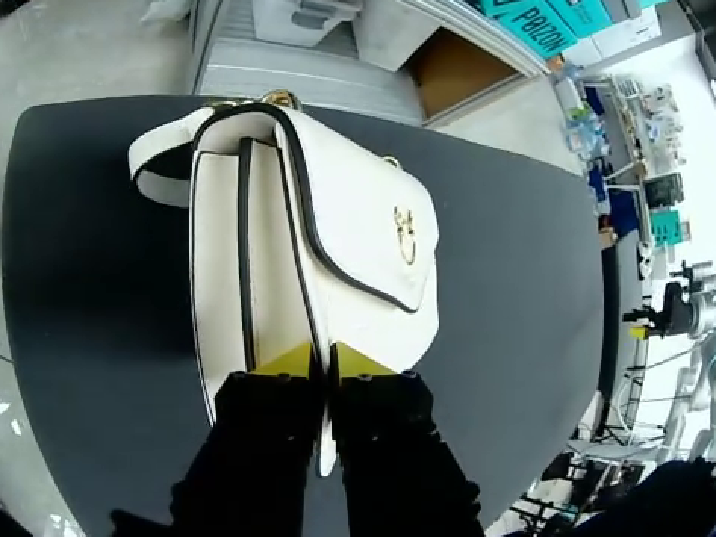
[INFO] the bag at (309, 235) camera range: 100 mm.
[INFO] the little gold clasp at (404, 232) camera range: 148 mm.
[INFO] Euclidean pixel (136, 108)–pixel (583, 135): 4221 mm.
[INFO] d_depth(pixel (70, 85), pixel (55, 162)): 456 mm.
